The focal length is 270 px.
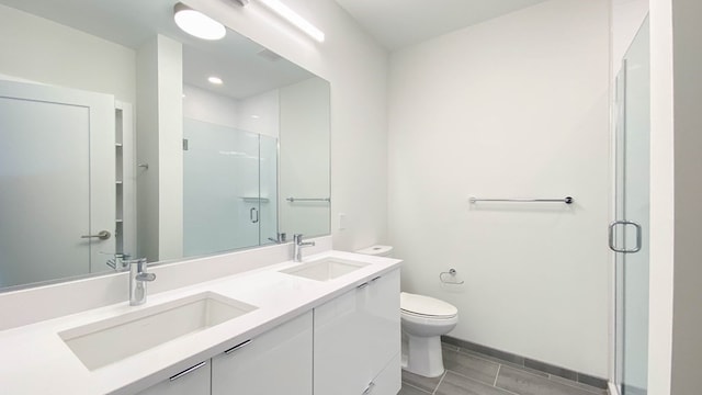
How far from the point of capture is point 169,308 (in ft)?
3.21

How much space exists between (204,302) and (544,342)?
2232mm

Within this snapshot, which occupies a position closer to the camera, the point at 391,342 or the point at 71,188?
the point at 71,188

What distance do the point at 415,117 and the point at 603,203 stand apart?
150cm

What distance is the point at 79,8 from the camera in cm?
91

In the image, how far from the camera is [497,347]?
82.0 inches

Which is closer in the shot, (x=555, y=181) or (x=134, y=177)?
(x=134, y=177)

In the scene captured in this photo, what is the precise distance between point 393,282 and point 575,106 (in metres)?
1.70

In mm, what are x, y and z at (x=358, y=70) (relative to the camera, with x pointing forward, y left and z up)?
(2234, -59, 1053)

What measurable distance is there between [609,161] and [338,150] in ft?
5.83

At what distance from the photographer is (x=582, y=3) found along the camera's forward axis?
1784 millimetres

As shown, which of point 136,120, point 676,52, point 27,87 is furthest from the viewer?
point 136,120

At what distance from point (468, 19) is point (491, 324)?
94.5 inches

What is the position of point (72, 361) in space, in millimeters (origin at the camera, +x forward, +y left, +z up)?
(615, 636, -375)

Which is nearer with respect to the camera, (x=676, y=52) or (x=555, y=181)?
(x=676, y=52)

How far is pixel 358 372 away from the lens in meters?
1.26

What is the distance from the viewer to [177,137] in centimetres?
118

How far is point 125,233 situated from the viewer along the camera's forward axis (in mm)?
1032

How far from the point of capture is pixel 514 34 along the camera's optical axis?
6.65ft

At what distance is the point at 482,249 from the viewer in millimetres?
2154

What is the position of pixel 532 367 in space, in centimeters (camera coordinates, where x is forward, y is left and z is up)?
(195, -132, -123)

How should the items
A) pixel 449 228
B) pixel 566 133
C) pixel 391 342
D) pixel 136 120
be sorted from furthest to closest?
pixel 449 228 → pixel 566 133 → pixel 391 342 → pixel 136 120

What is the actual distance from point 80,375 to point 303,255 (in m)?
1.20
